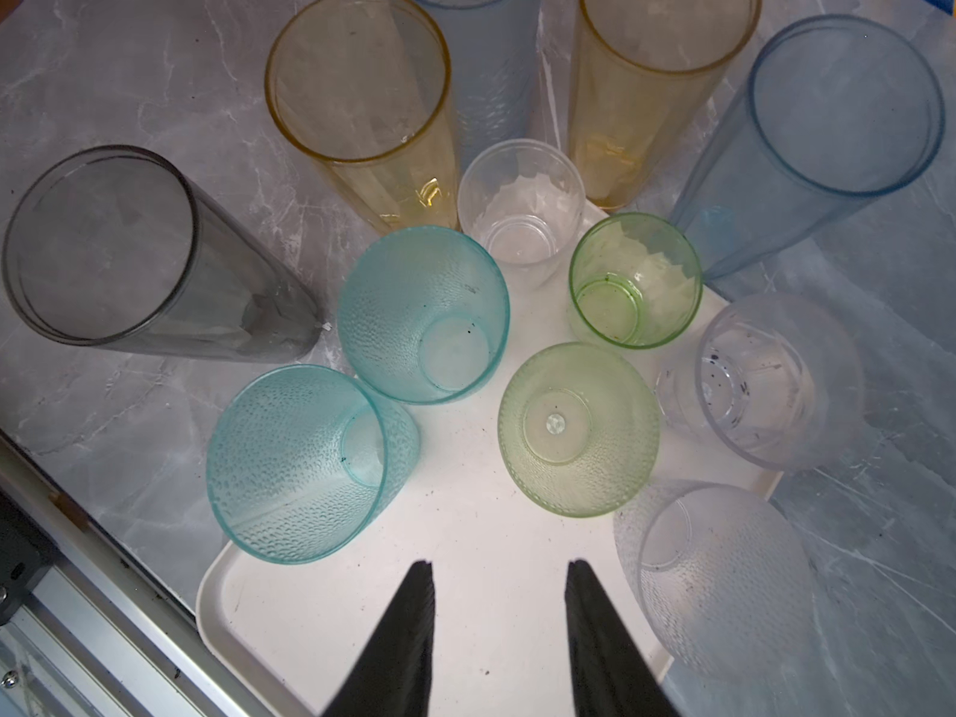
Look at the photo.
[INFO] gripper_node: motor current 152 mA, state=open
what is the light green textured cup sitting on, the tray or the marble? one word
Tray
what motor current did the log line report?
The log reported a motor current of 152 mA.
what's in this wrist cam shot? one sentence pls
A gripper is pointed down at a group of clear and tinted plastic cups, some on a white tray and others on a grey marbled surface.
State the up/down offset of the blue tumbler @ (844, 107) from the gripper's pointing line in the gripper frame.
Up: 97 millimetres
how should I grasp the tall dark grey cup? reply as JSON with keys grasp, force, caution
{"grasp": "close the fingers around the outside of the wall", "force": "light", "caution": "keep it upright and don't squeeze hard, the wall could flex or crack"}
